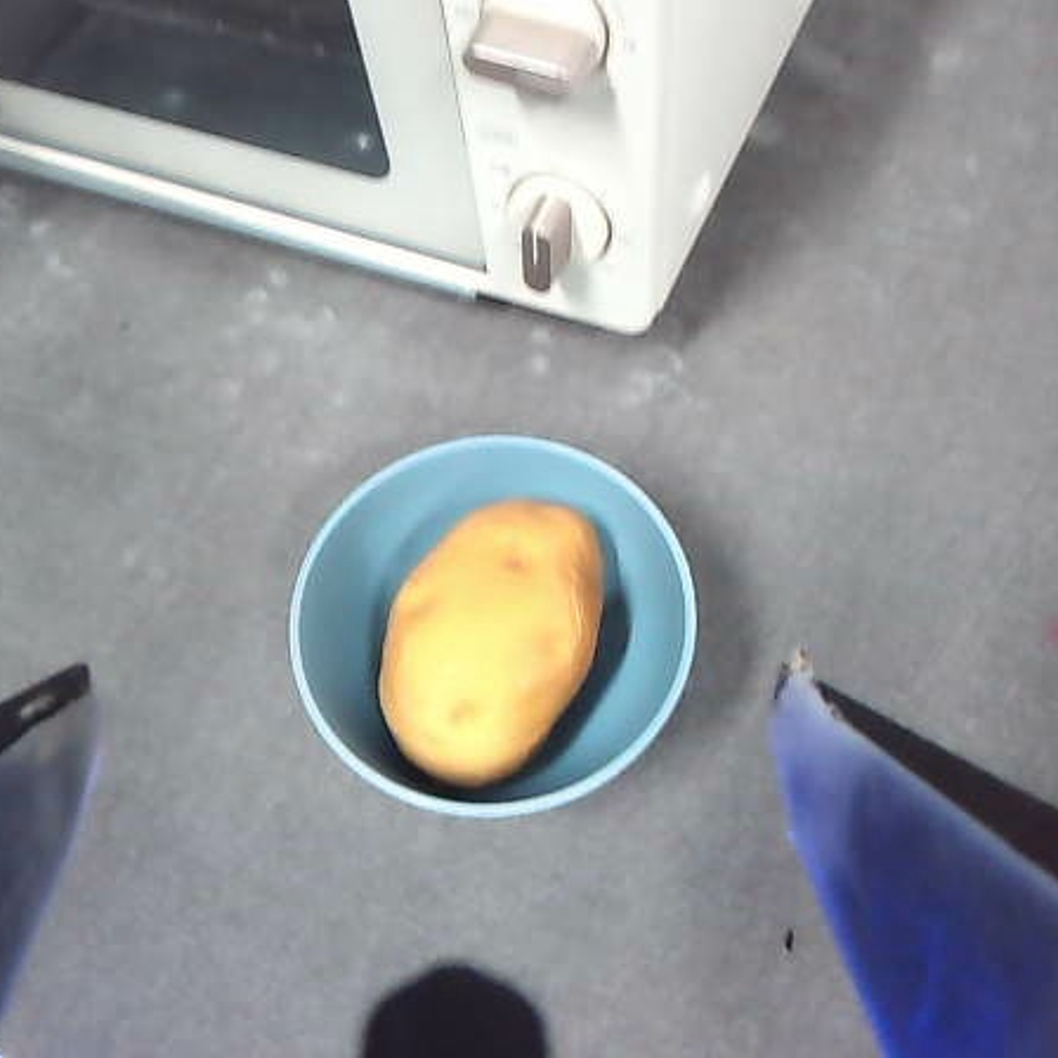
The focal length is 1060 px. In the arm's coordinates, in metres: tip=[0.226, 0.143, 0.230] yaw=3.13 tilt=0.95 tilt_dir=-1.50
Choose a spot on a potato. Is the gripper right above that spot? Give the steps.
Potato: pixel (490, 641)
Where the gripper would land: (510, 976)
Error right in the image ≈ -0.001 m
Error up in the image ≈ 0.080 m
Image right, in the arm's axes = (cos(yaw), sin(yaw)) = (cos(3.13), sin(3.13)) = (-1.000, 0.012)
Image up, in the arm's axes = (-sin(yaw), cos(yaw)) = (-0.012, -1.000)
Move = error right × image right + error up × image up = -0.001 × (-1.000, 0.012) + 0.080 × (-0.012, -1.000) = (0.000, -0.080) m
Goal = tip + move = (0.226, 0.143) + (0.000, -0.080) = (0.226, 0.063) m
Distance to move = √(0.000² + (-0.080)²) = 0.080 m
Lined up (within 0.02 m)? 0.080 ≥ 0.02, so no
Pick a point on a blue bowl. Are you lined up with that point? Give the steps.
Blue bowl: pixel (336, 636)
Where the gripper would land: (510, 976)
Error right in the image ≈ -0.052 m
Error up in the image ≈ 0.093 m
Image right, in the arm's axes = (cos(yaw), sin(yaw)) = (cos(3.13), sin(3.13)) = (-1.000, 0.012)
Image up, in the arm's axes = (-sin(yaw), cos(yaw)) = (-0.012, -1.000)
Move = error right × image right + error up × image up = -0.052 × (-1.000, 0.012) + 0.093 × (-0.012, -1.000) = (0.051, -0.094) m
Goal = tip + move = (0.226, 0.143) + (0.051, -0.094) = (0.277, 0.049) m
Distance to move = √(0.051² + (-0.094)²) = 0.107 m
Lined up (within 0.02 m)? 0.107 ≥ 0.02, so no
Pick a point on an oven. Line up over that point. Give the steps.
Oven: pixel (678, 67)
Where the gripper would land: (510, 976)
Error right in the image ≈ 0.060 m
Error up in the image ≈ 0.211 m
Image right, in the arm's axes = (cos(yaw), sin(yaw)) = (cos(3.13), sin(3.13)) = (-1.000, 0.012)
Image up, in the arm's axes = (-sin(yaw), cos(yaw)) = (-0.012, -1.000)
Move = error right × image right + error up × image up = 0.060 × (-1.000, 0.012) + 0.211 × (-0.012, -1.000) = (-0.063, -0.210) m
Goal = tip + move = (0.226, 0.143) + (-0.063, -0.210) = (0.163, -0.067) m
Distance to move = √((-0.063)² + (-0.210)²) = 0.219 m
Lined up to begin with (within 0.02 m)? 0.219 ≥ 0.02, so no
